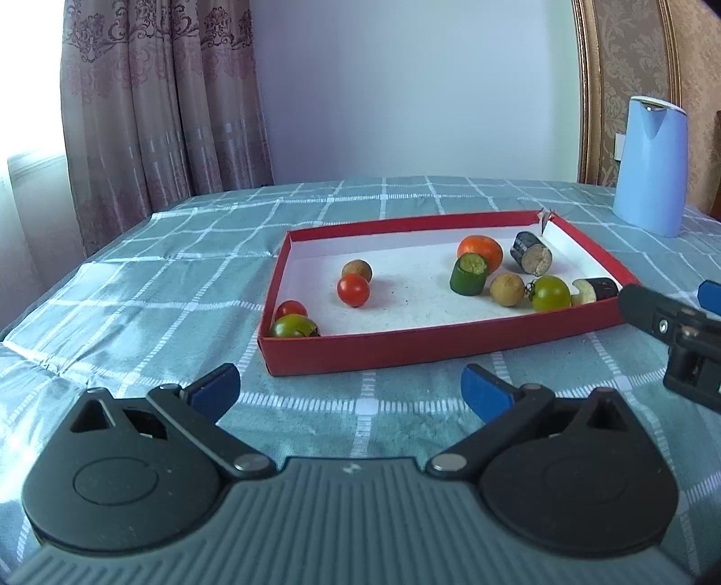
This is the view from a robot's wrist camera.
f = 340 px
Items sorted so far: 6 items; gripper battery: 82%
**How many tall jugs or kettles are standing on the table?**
There is one tall jug or kettle on the table.

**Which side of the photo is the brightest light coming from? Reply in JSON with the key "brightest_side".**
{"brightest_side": "left"}

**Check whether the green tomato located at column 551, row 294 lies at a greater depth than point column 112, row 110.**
No

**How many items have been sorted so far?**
6 items

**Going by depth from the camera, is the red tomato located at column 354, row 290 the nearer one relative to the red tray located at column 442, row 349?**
No

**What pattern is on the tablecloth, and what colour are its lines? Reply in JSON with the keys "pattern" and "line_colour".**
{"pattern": "grid", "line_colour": "white"}

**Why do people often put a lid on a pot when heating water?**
A lid keeps the heat in, so the water boils sooner.

